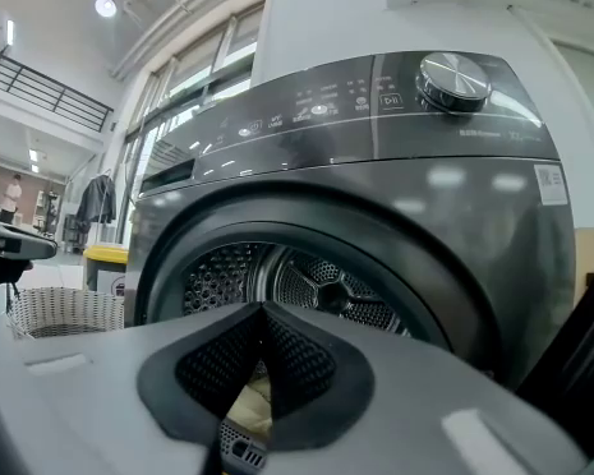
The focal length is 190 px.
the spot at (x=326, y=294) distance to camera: 24in.
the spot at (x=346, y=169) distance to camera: 6in.
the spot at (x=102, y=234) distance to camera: 99in.
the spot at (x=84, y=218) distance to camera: 71in.
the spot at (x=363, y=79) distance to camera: 6in.
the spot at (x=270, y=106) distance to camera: 7in.
